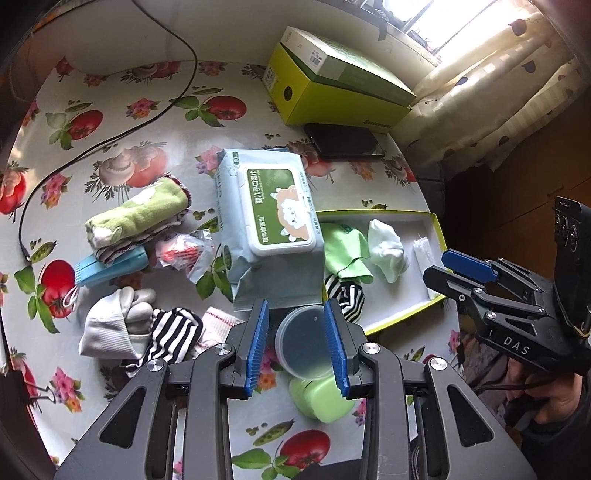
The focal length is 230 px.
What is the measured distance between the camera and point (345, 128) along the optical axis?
0.385 metres

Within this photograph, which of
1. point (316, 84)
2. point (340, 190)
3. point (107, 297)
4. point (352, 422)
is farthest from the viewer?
point (340, 190)

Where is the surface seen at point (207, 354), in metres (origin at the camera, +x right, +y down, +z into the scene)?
(-0.033, 0.040, 0.075)

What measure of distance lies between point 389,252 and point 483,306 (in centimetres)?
16.8

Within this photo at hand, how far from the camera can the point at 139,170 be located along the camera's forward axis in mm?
227

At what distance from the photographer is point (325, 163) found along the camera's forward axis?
34.6cm

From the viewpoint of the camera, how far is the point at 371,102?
33.3 centimetres

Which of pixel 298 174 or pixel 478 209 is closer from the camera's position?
pixel 298 174

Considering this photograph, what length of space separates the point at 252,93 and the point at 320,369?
43.3cm

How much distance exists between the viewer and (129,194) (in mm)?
215

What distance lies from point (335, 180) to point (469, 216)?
2.893 ft

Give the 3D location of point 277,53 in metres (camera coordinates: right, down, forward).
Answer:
(-0.029, -0.344, 0.291)

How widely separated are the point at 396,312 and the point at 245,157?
0.966 feet

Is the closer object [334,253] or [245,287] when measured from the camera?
[245,287]

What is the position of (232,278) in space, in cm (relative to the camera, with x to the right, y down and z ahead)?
(-6.1, 3.1, 21.8)

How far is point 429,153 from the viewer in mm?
490

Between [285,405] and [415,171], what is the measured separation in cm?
61.4

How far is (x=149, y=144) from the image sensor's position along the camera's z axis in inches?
9.49

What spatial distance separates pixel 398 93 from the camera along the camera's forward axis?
31.9cm

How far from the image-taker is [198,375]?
0.063 meters

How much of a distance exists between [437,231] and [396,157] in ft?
0.621

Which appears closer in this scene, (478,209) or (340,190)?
(340,190)

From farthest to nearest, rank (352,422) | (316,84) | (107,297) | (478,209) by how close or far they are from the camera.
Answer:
1. (478,209)
2. (316,84)
3. (352,422)
4. (107,297)
